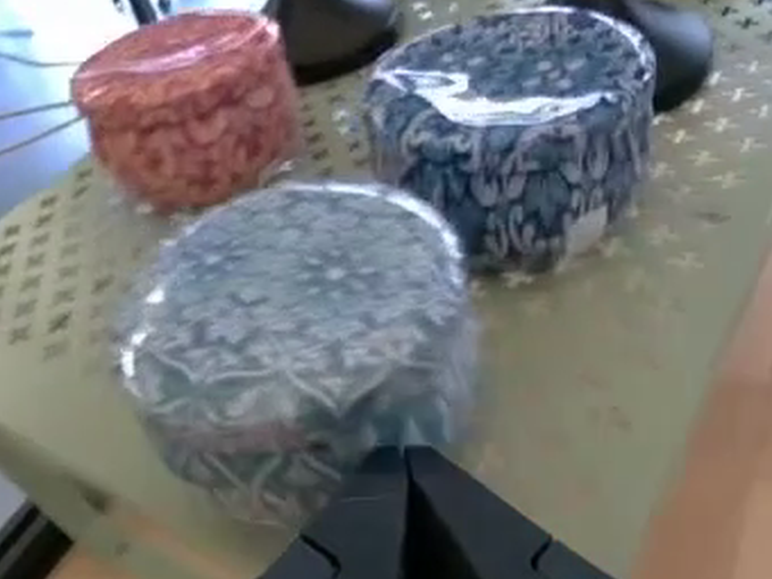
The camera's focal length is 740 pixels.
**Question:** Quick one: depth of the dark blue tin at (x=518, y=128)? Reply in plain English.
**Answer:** The dark blue tin at (x=518, y=128) sits 13.8 cm from the camera.

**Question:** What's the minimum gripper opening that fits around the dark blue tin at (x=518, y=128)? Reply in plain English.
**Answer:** To grasp the dark blue tin at (x=518, y=128), the gripper must open about 5.8 cm.

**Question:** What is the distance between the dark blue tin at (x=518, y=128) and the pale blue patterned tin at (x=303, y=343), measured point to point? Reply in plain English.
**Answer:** Between the dark blue tin at (x=518, y=128) and the pale blue patterned tin at (x=303, y=343), the distance is 6.5 cm.

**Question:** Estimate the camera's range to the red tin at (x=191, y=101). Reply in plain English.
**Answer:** The red tin at (x=191, y=101) appears at a camera distance of 18.9 cm.

